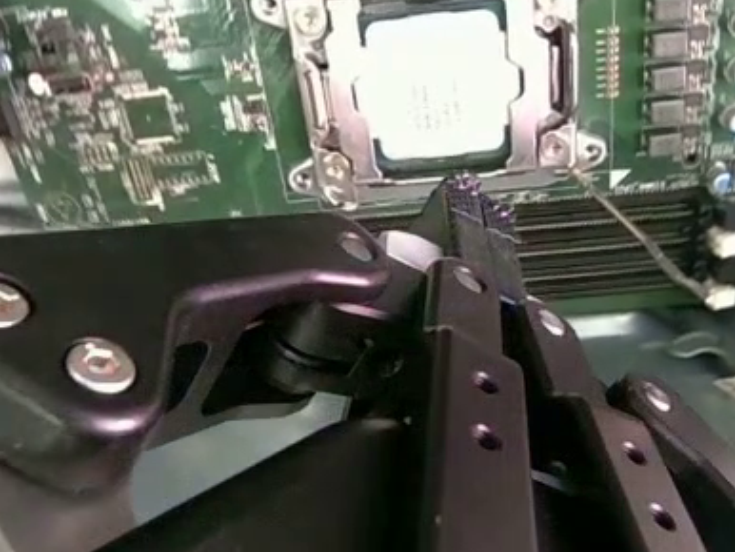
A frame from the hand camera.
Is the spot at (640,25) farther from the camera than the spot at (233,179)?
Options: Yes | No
No
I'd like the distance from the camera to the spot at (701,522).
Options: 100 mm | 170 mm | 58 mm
100 mm
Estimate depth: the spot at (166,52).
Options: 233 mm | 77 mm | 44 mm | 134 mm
233 mm
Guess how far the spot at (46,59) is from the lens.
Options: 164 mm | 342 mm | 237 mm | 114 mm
237 mm
